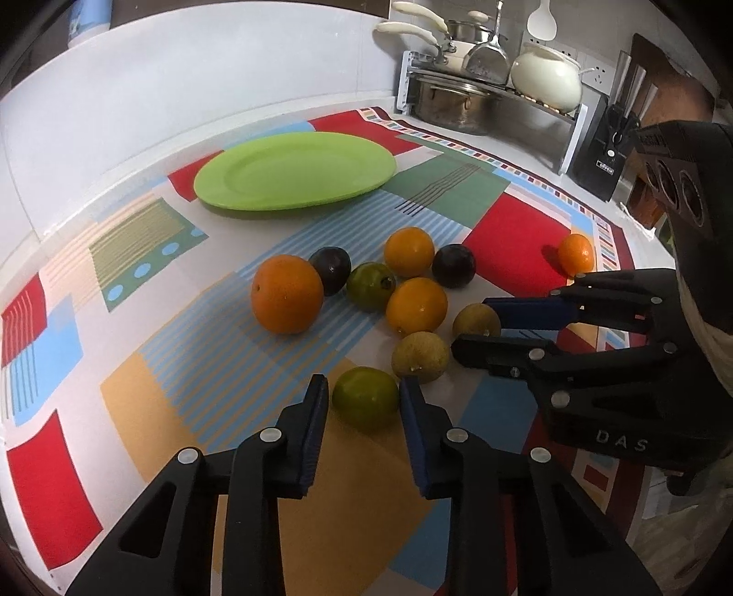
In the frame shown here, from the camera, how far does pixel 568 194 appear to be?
355 millimetres

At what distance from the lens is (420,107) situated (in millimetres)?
495

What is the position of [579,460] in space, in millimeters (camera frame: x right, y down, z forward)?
(123, 85, 108)

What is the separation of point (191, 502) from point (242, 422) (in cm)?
7.4

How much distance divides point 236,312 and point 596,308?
20.5 cm

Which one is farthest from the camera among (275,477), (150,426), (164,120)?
(164,120)

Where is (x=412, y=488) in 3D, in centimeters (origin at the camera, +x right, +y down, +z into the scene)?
(2.2, 7.8, 10.5)

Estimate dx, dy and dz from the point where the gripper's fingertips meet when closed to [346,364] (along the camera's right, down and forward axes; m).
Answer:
(-0.008, -0.007, 0.013)

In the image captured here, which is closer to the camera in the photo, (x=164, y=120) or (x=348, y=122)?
(x=164, y=120)

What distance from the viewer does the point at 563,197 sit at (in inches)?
13.27

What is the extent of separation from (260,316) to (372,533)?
11.4cm

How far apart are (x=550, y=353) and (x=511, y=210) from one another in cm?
23.5

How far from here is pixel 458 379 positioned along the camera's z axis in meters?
0.141

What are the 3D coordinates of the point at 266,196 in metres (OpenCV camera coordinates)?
(-0.089, -0.106, 0.234)

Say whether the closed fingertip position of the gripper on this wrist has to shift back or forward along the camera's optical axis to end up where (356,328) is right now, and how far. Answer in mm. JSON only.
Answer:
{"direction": "forward", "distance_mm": 27}

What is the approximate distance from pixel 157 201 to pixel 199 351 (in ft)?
0.760

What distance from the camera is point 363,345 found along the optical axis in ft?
0.496

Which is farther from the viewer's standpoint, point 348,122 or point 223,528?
point 348,122

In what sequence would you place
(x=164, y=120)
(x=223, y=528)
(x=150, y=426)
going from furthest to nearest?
(x=164, y=120) > (x=150, y=426) > (x=223, y=528)

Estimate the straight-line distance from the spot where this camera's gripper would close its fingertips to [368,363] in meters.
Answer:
0.016

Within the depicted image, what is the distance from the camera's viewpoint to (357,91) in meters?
0.439

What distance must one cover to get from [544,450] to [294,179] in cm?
29.5

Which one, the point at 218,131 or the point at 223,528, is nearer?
the point at 223,528

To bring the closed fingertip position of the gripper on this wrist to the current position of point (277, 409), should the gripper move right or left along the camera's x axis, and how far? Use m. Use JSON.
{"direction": "left", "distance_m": 0.041}

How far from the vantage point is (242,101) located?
29.0 centimetres

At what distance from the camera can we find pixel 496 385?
0.139 m

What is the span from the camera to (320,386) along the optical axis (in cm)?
10.6
